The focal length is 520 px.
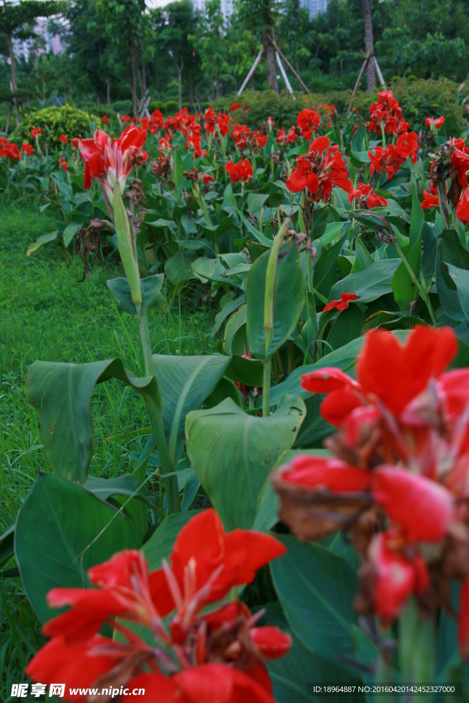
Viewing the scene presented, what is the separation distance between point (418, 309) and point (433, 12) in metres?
38.5

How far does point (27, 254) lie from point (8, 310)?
3.29 feet

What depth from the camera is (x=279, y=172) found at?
14.4 feet

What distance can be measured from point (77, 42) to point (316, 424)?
46880 millimetres

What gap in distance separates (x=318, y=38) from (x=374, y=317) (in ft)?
152

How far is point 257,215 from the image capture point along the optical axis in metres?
3.34

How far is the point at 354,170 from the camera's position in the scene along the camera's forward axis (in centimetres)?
399

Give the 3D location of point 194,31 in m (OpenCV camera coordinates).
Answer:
(-2.63, -21.18, 34.50)

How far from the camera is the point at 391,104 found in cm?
396

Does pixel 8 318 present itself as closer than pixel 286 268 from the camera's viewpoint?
No

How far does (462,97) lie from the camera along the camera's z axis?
7.56 m

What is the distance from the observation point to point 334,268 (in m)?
2.11

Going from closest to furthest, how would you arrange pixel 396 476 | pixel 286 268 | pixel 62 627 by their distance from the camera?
pixel 396 476, pixel 62 627, pixel 286 268

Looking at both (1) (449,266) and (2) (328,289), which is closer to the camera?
(1) (449,266)

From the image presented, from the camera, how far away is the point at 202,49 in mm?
23703

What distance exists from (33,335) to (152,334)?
749 mm

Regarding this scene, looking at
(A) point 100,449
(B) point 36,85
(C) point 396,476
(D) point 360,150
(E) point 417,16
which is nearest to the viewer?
(C) point 396,476

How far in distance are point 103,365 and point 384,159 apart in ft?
7.76

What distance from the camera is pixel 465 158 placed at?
1457 millimetres

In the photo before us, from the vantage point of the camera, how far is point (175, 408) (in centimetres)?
122

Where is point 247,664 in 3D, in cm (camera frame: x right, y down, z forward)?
(1, 27, 45)

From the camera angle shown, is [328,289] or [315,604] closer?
[315,604]

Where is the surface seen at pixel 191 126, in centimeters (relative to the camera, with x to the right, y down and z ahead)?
(-46, -245, 569)
